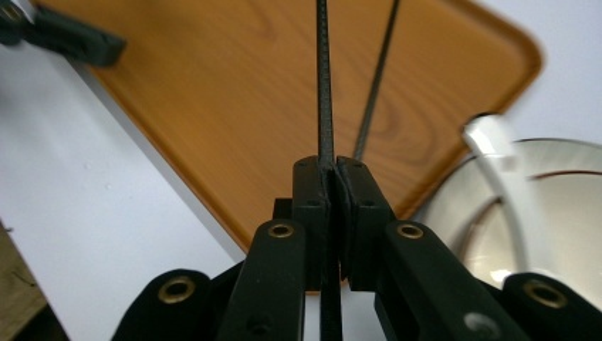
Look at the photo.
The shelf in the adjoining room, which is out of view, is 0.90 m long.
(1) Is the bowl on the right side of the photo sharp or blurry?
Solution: Blurry
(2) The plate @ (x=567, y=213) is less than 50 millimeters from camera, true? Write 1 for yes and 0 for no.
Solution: 0
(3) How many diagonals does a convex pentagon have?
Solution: A convex pentagon has five diagonals.
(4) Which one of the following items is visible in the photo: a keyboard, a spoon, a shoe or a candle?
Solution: Spoon
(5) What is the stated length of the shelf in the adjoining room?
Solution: 0.90 m
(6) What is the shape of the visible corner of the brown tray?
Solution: The visible corner of the brown tray is rounded.
